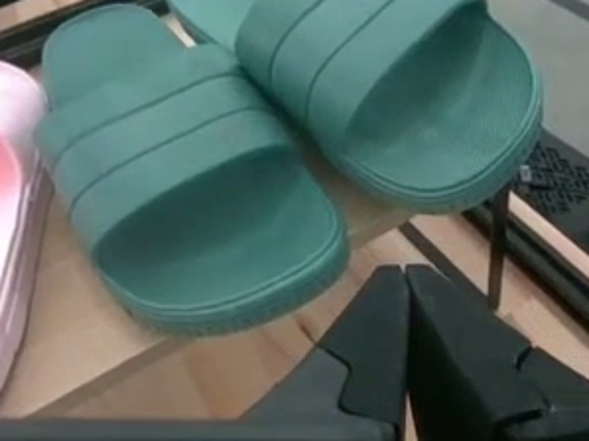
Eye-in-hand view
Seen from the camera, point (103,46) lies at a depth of 0.37 m.
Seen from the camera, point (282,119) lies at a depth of 0.29 m.
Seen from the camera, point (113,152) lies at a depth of 0.28 m.
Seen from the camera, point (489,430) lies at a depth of 0.06 m.
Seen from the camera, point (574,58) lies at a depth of 1.91 m.
